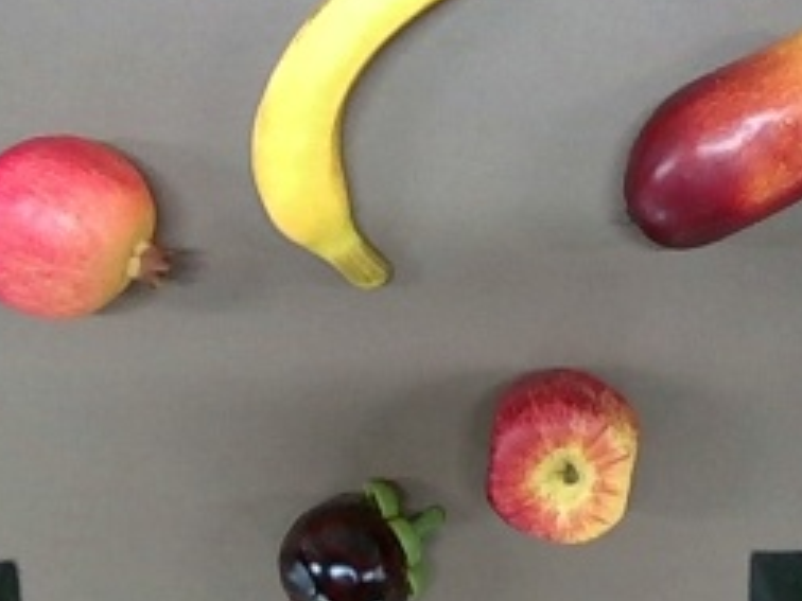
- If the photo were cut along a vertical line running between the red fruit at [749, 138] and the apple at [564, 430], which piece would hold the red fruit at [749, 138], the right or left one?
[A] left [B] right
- [B]
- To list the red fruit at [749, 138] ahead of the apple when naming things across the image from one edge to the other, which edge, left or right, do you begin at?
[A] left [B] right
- [B]
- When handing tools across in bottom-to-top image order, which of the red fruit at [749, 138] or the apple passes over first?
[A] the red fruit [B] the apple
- [B]
